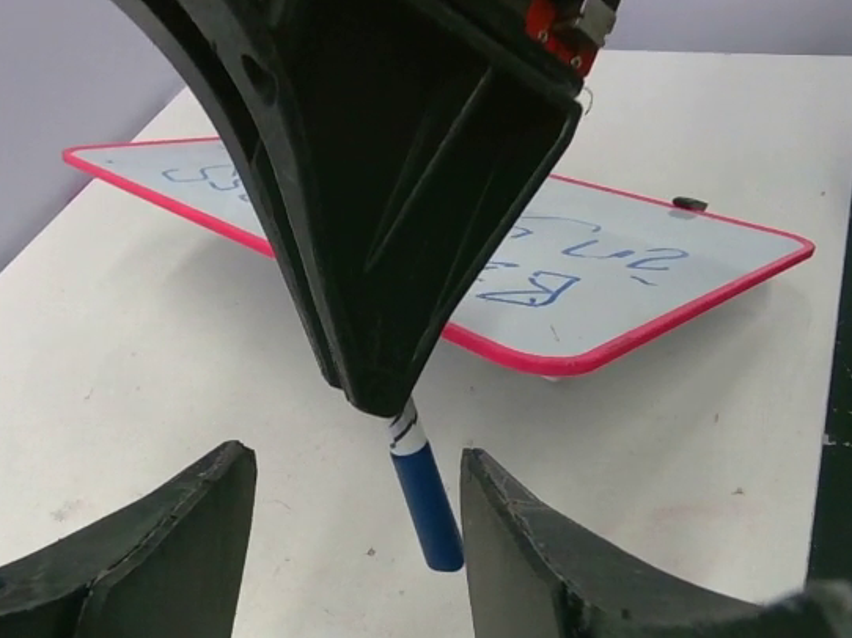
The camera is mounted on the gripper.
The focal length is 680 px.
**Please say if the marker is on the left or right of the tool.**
right

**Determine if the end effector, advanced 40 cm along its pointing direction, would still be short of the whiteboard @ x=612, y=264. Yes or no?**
no

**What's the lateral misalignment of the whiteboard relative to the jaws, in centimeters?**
right by 12.0 cm

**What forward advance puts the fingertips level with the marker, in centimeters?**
approximately 1.8 cm

